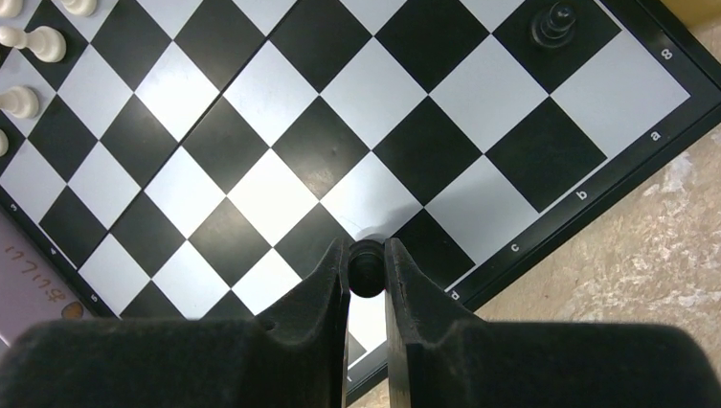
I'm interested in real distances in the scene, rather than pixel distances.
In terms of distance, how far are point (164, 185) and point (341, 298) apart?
5.52 inches

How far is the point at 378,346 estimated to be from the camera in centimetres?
18.4

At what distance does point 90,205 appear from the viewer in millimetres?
211

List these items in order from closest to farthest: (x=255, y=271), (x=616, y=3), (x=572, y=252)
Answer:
1. (x=616, y=3)
2. (x=572, y=252)
3. (x=255, y=271)

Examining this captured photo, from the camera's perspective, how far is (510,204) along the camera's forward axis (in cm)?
16.0

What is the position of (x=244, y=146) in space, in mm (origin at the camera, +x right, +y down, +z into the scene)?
(-51, -25, 184)

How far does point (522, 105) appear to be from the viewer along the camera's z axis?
0.153m

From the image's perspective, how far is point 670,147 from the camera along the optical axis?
0.468ft

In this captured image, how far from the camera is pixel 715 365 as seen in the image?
166 millimetres

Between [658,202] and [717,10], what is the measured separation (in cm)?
7.1

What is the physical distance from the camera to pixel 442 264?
0.560 ft

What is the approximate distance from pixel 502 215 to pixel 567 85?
0.175 feet

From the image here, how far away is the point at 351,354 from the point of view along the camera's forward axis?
18.7 cm

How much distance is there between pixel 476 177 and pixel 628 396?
13.7 centimetres

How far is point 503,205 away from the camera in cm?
16.1

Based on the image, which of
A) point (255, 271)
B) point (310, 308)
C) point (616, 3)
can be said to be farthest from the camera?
point (255, 271)

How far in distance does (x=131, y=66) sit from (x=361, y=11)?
0.109m

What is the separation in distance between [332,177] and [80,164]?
5.14 inches

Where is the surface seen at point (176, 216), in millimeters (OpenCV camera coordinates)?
(-87, 6, 199)

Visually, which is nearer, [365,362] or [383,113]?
[383,113]

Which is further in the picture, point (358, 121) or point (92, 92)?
point (92, 92)

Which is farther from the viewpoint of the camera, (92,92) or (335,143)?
(92,92)

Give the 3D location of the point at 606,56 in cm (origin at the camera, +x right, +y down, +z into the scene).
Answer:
(8.7, -5.2, 14.4)
